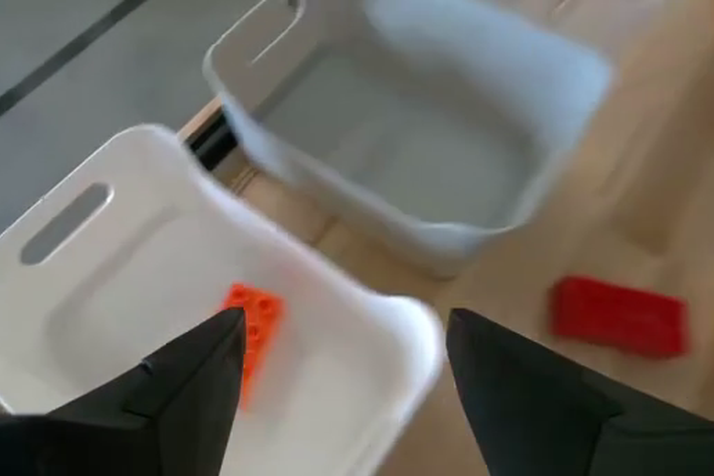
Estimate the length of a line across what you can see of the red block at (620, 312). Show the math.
Real span ≈ 3.2 cm
Endpoints: (613, 345), (626, 288)
Apparent span = sqrt((626 - 613)^2 + (345 - 288)^2) = 58 px
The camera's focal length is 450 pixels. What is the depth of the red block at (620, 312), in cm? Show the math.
Distance from the camera = focal length * real span / apparent span = 450 * 3.2 / 58 = 24.8 cm
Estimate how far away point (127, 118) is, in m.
1.433
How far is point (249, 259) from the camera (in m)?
0.281
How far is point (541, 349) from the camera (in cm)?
8.3
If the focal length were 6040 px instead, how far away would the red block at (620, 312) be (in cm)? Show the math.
Distance from the camera = focal length * real span / apparent span = 6040 * 3.2 / 58 = 333.2 cm
